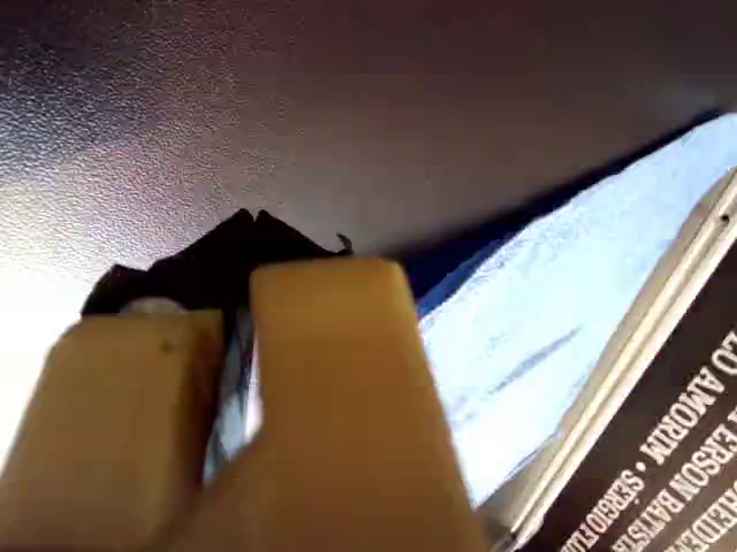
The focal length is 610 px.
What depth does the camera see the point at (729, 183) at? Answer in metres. ~0.436 m
